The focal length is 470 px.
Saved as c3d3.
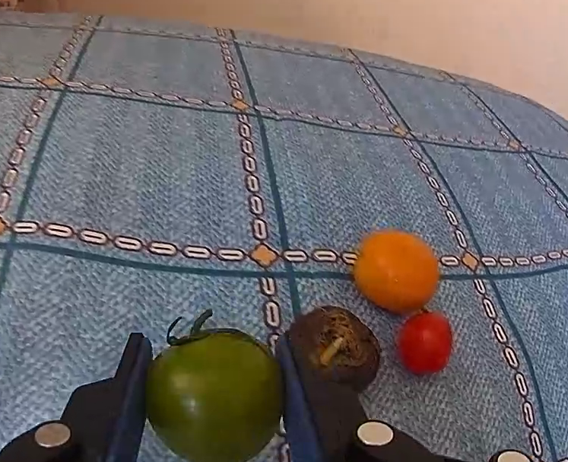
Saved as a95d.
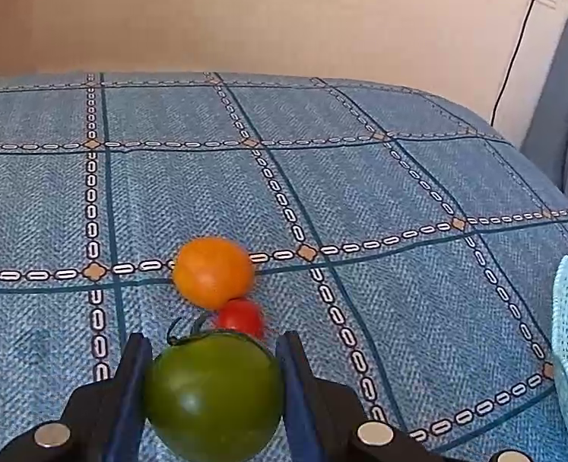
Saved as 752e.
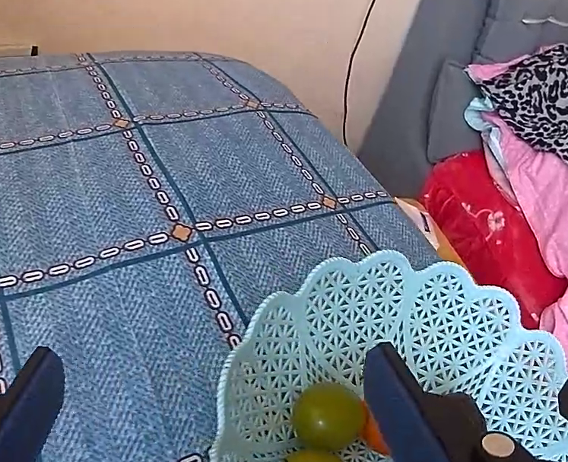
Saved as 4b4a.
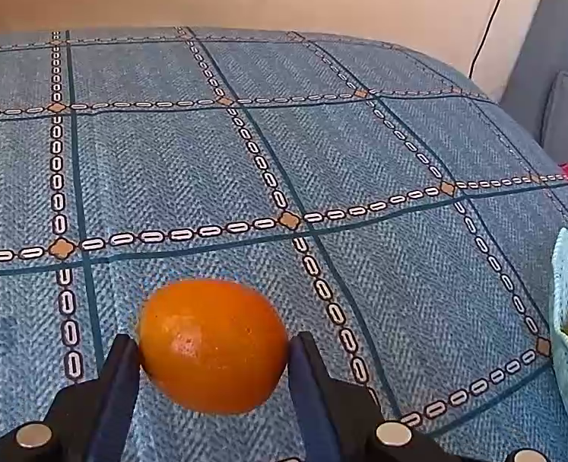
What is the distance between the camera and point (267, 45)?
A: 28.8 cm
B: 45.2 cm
B
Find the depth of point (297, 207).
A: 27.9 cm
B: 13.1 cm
A
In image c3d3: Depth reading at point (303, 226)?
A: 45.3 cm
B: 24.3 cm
B
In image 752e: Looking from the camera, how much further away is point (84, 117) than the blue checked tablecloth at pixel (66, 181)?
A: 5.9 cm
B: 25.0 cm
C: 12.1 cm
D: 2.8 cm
A
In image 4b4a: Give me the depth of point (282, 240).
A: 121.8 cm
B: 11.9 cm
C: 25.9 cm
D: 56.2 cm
C
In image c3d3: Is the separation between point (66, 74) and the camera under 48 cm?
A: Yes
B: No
A
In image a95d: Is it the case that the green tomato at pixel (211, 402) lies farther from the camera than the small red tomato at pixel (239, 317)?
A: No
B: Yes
A
